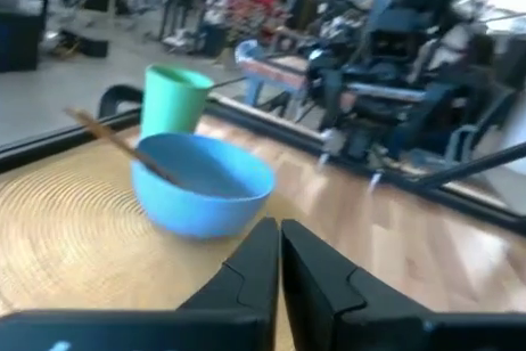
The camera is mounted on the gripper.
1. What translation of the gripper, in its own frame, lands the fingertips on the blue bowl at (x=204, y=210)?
Left by 54 mm, down by 93 mm, forward by 215 mm
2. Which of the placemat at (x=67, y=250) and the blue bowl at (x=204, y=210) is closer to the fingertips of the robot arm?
The blue bowl
